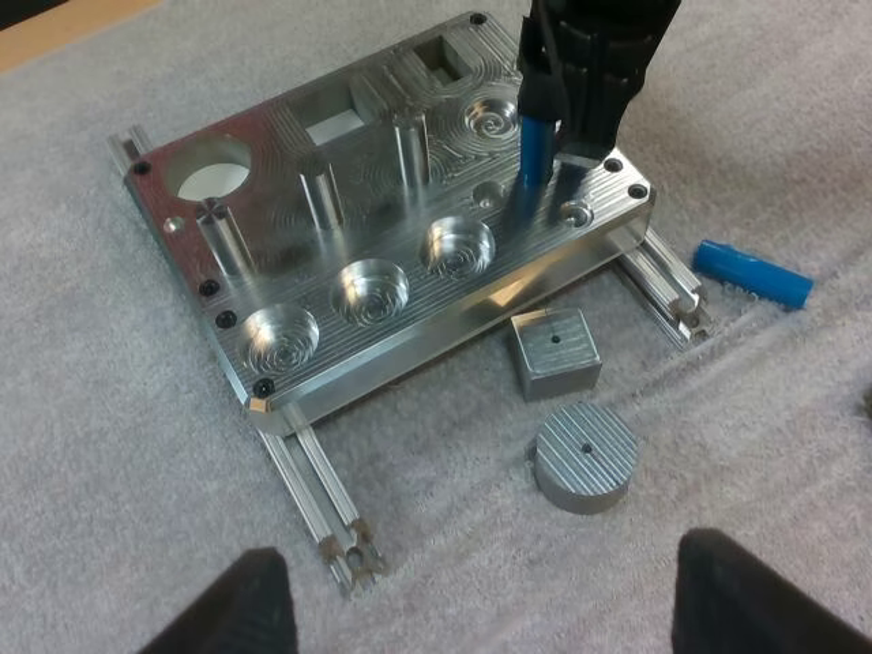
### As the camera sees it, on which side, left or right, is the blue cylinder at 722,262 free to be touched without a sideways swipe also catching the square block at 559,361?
Right

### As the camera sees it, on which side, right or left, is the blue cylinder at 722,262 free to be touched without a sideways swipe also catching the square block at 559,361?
Right

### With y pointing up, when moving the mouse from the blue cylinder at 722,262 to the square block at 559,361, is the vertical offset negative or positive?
Negative

